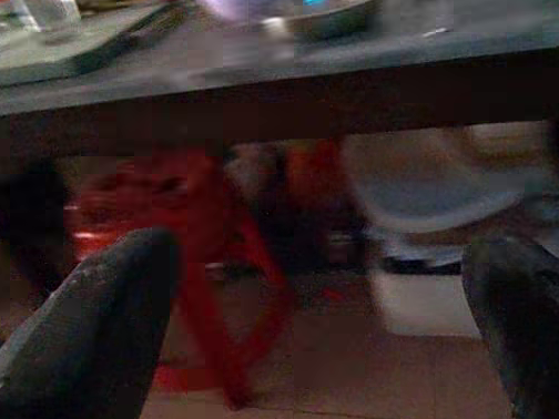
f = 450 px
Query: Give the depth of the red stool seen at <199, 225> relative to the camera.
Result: 0.845 m
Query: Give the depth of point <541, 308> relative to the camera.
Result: 0.071 m
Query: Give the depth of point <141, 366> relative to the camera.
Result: 0.076 m
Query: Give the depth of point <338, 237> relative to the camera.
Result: 1.087 m
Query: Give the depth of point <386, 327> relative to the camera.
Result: 1.001 m
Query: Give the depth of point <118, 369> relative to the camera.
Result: 0.068 m
